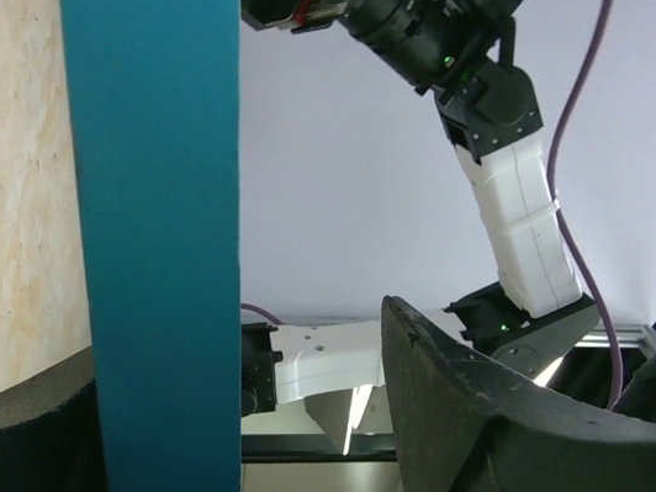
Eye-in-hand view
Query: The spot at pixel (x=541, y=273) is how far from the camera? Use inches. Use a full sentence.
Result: The estimated depth of the spot at pixel (x=541, y=273) from the camera is 20.1 in.
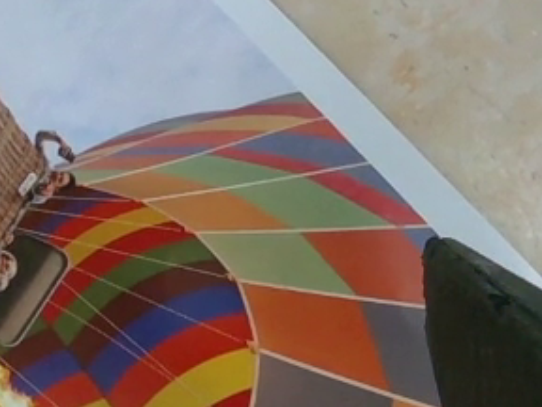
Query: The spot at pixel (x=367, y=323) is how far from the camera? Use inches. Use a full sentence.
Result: The estimated depth of the spot at pixel (x=367, y=323) from the camera is 11.9 in.
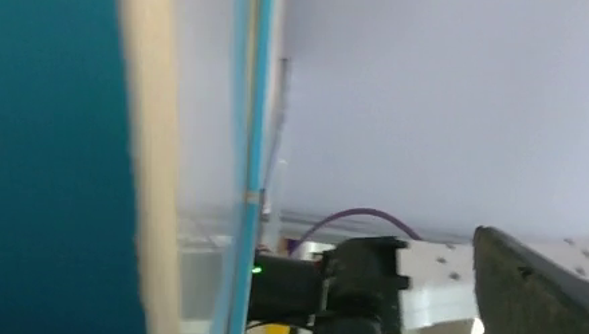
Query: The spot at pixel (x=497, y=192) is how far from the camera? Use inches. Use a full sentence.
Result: The estimated depth of the spot at pixel (x=497, y=192) from the camera is 33.3 in.
